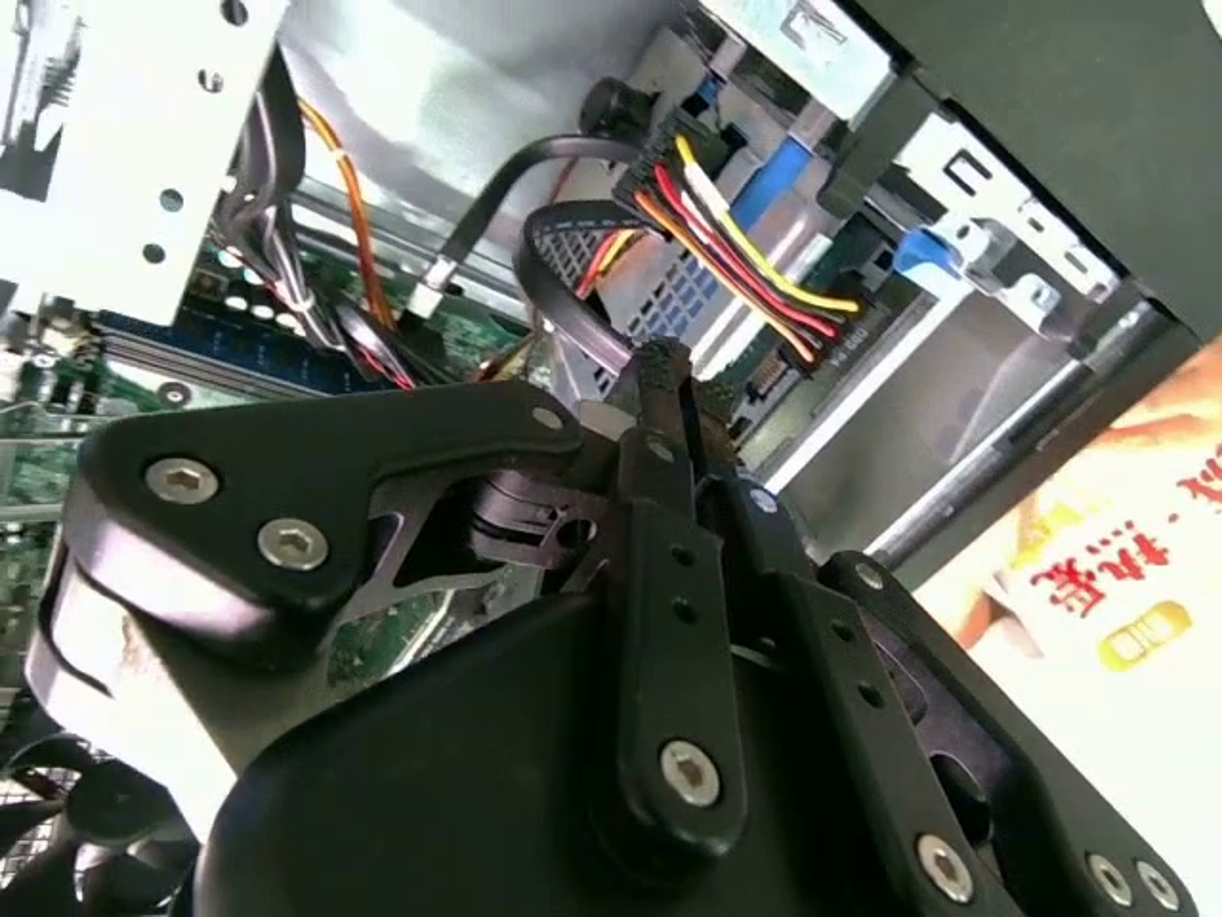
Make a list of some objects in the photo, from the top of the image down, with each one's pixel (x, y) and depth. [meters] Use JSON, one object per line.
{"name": "multicolored wire bundle", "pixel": [682, 201], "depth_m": 0.166}
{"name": "orange wire", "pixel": [359, 218], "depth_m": 0.254}
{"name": "multicolored wire bundle", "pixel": [613, 245], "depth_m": 0.241}
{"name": "black cooling fan", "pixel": [119, 847], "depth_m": 0.301}

